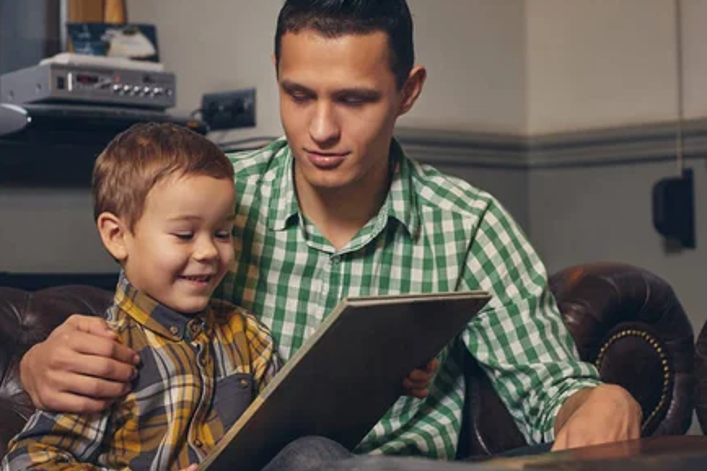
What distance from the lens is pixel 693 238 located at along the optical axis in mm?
3281

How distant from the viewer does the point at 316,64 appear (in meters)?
1.73

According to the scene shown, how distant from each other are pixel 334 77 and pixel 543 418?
1.92 feet

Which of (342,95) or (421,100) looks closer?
(342,95)

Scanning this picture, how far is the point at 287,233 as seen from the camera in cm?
183

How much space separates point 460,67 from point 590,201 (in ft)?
1.98

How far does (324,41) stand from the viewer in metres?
1.74

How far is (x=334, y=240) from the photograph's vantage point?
1832 millimetres

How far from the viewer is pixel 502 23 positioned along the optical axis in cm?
351

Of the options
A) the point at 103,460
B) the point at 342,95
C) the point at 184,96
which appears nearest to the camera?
the point at 103,460

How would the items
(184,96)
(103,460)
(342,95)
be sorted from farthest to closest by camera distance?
(184,96) > (342,95) > (103,460)

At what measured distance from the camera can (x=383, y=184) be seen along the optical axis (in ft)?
6.12

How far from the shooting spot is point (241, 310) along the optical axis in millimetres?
1704

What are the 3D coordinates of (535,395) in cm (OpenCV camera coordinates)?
(27, 24, 172)

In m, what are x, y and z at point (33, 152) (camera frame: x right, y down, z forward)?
(-0.68, -0.18, 2.47)

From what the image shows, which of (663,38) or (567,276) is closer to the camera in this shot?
(567,276)

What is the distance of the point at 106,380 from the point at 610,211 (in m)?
2.38

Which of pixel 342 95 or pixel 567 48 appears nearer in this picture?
pixel 342 95

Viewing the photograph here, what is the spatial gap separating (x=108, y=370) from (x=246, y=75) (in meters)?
1.68

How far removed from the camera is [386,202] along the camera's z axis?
6.00 ft

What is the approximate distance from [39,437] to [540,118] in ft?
8.16

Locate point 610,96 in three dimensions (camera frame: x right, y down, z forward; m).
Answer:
(0.77, -0.42, 3.47)

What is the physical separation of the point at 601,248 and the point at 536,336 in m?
1.83
